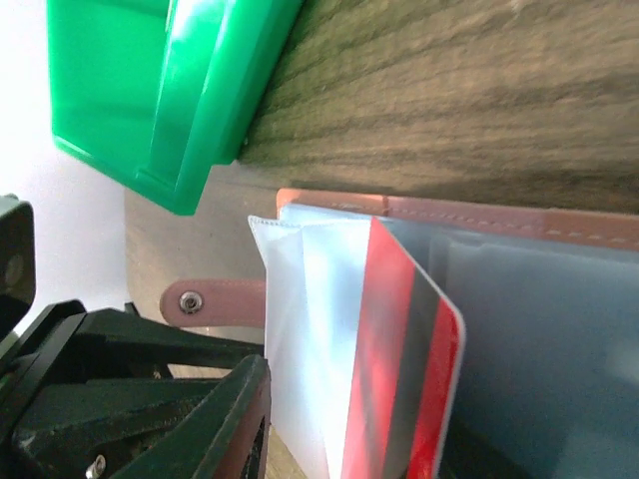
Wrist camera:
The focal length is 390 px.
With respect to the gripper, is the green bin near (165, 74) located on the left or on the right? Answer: Left
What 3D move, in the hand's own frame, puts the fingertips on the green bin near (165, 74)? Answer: 2.2 inches left, then 2.6 inches up, then 2.9 inches forward
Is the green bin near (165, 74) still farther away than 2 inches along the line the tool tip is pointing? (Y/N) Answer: Y
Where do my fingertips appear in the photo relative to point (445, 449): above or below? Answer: Above
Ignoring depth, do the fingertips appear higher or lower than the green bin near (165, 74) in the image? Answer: Lower
